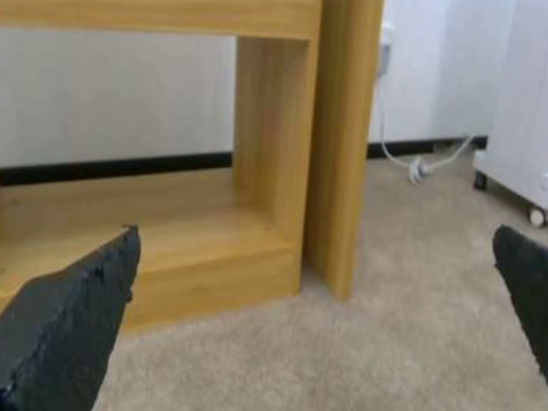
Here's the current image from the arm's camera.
[request] please estimate depth for the spot at (247, 265)
In cm, please. A rough figure will do. Spell it out.
[reply] eighty-six centimetres
[request] Checking: how far is the spot at (15, 168) from my camera right now (cm)? A rough figure will do. Spell it out.
[reply] one hundred twenty-four centimetres
[request] Which is nearer in depth, the spot at (269, 270) or the spot at (368, 377)?
[reply] the spot at (368, 377)
[request] Which is farther out, the spot at (175, 389) or the spot at (407, 330)?
[reply] the spot at (407, 330)
[request] So how far away from us is the spot at (388, 301) in this picture (cm)? A rough figure will do. Spell it out.
[reply] ninety-three centimetres
